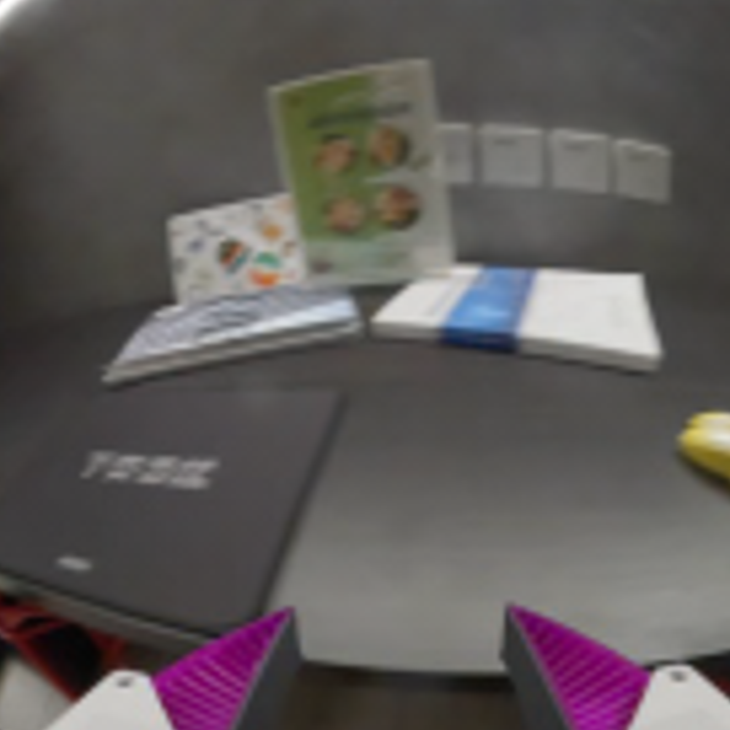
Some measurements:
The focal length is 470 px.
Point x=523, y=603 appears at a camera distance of 7 in.
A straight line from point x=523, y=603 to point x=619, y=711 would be 5 in long.
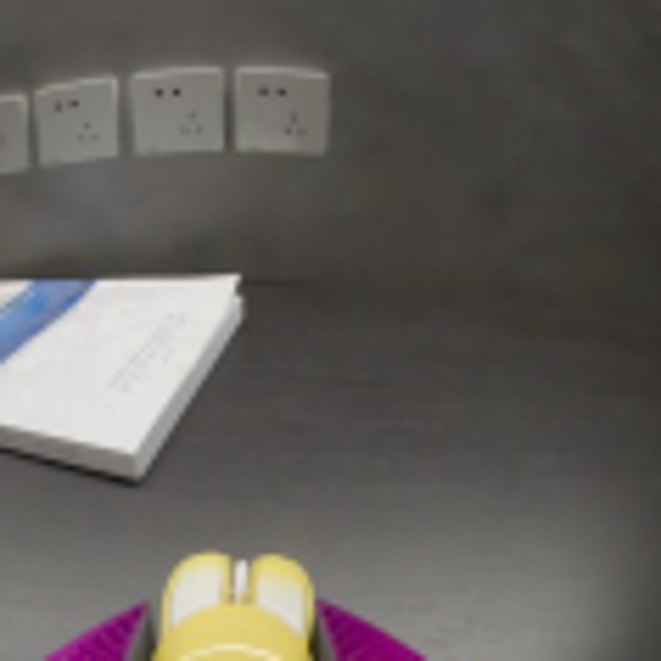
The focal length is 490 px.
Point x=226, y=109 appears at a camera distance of 14 in.
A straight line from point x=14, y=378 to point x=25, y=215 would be 8 in long.
